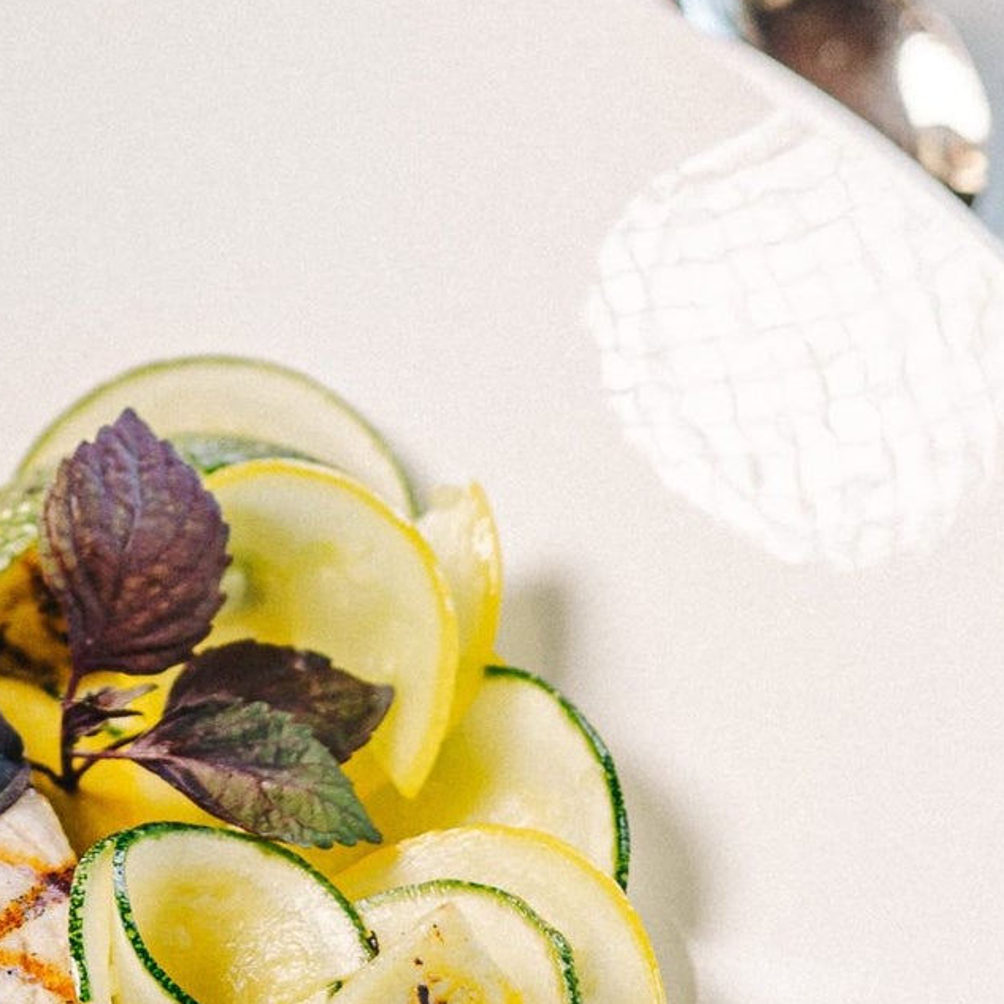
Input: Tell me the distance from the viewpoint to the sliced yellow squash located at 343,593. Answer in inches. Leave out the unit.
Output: 19.5
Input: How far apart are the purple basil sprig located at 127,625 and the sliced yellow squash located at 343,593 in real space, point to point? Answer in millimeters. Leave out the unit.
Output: 26
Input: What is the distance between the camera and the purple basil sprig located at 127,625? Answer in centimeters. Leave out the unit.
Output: 48.5
